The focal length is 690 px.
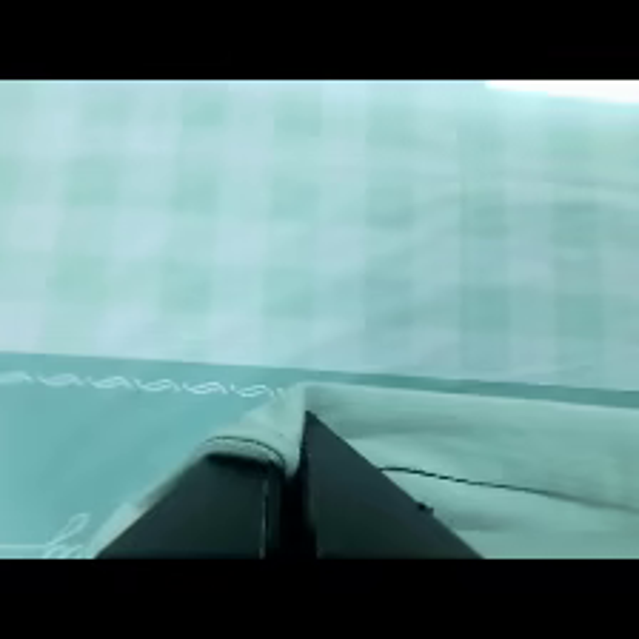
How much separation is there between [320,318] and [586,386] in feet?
0.699

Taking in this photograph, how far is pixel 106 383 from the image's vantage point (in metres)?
0.491

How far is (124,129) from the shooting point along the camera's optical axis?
533 millimetres

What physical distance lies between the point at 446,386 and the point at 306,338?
112mm

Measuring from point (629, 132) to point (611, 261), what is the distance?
0.116 m

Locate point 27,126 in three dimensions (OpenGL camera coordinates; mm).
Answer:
(-207, 156, -525)

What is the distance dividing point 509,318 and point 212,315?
230 mm

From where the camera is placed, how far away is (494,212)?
21.93 inches

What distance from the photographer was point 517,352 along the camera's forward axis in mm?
531

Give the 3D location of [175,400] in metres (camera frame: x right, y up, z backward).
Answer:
(-0.088, -0.050, -0.493)

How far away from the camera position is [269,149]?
543 mm

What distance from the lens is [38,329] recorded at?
1.620 feet

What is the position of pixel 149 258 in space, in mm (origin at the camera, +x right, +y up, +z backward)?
(-111, 54, -514)

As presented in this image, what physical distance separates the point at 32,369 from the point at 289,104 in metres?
0.286

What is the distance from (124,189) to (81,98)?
8.3cm

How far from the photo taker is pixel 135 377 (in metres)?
0.494

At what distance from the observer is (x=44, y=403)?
0.484m

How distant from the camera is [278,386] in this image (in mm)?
504

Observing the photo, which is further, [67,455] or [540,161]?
[540,161]
